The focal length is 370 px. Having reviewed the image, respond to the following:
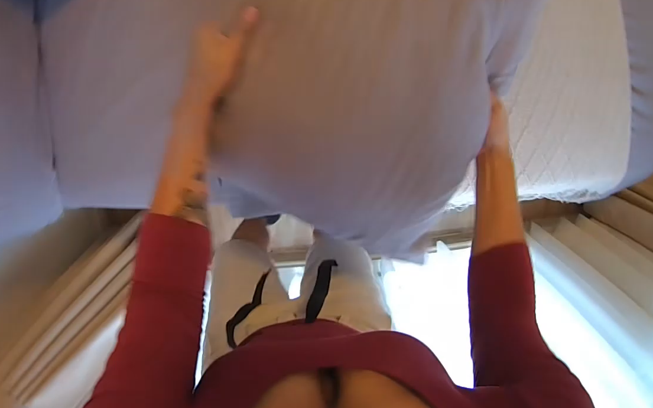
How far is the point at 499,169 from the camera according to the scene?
431mm

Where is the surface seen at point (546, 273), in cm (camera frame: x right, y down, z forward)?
(72.2, 23.1, 101.1)

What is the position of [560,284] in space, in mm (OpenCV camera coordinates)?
(738, 258, 943)

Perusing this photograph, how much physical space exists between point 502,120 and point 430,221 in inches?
6.48

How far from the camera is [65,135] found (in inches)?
22.76

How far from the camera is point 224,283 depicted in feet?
2.253

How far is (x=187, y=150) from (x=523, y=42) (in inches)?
17.73

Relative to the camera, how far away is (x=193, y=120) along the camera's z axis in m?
0.346

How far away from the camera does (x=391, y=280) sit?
115.4 cm

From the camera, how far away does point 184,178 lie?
34.2cm

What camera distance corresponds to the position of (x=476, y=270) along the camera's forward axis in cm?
42.9

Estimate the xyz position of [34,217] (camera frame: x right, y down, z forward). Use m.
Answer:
(-0.613, 0.043, 0.591)

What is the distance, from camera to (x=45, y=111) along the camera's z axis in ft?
1.797

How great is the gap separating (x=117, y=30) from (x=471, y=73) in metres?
0.592

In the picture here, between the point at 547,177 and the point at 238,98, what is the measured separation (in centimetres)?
66.6

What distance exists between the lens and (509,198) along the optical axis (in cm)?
42.8
